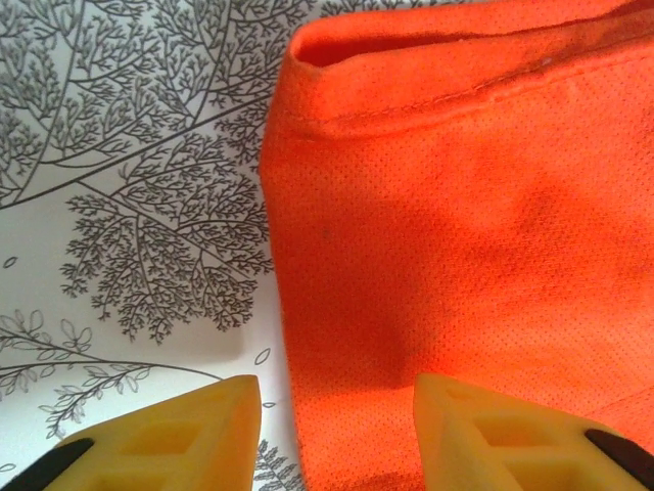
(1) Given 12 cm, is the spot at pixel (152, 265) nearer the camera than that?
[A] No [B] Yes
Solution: B
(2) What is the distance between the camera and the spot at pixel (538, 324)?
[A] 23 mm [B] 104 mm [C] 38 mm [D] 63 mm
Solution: B
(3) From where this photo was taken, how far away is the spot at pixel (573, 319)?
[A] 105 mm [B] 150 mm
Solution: A
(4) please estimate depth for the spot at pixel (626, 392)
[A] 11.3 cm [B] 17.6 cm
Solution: A
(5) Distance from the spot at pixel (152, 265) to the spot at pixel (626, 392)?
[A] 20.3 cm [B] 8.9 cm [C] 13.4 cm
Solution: C
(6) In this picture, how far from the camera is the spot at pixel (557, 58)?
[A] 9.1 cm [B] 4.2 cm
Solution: A
